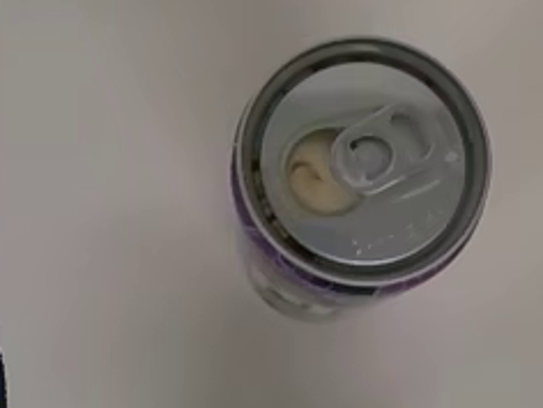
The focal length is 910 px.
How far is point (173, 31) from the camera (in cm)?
34.2
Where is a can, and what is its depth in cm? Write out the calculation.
Pixel: (360, 171)
Edge pixels: (238, 213), (482, 124)
Apparent span = √((482 − 238)² + (213 − 124)²) = 260 px
Actual span ≈ 5.6 cm
Distance from the camera = focal length × actual span ÷ apparent span = 910 × 5.6 ÷ 260 = 19.6 cm
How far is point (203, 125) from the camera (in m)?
0.340
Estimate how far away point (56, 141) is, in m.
0.333
